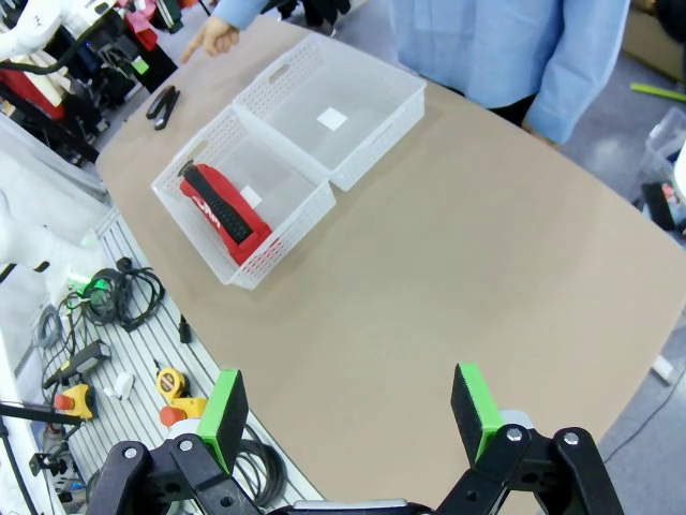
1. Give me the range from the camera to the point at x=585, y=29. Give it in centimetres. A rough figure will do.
Roughly 39 centimetres.
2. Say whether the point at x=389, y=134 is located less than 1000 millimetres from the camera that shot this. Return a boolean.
True
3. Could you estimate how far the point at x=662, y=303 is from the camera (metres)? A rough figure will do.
Roughly 0.41 metres.
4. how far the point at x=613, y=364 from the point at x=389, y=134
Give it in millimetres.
Roughly 462 millimetres.
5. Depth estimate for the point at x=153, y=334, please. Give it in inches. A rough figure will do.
Roughly 31 inches.
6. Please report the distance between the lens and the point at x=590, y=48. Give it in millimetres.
Roughly 407 millimetres.
